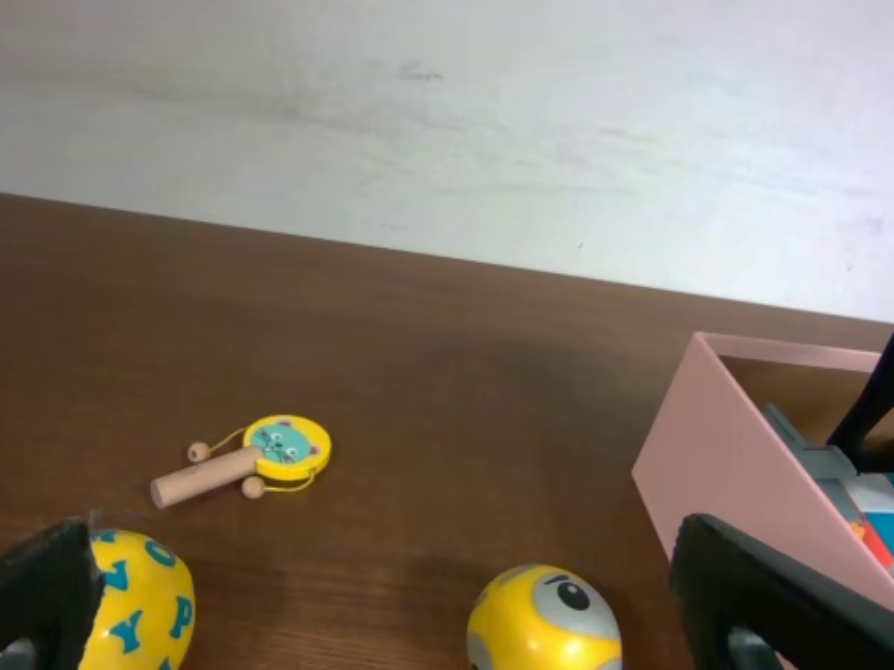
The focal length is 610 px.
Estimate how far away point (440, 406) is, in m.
0.410
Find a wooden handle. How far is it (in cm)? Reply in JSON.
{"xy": [200, 477], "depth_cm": 30.9}
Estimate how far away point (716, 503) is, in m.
0.283
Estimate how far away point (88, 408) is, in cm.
36.6
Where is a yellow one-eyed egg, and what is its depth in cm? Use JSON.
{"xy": [541, 622], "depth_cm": 21.5}
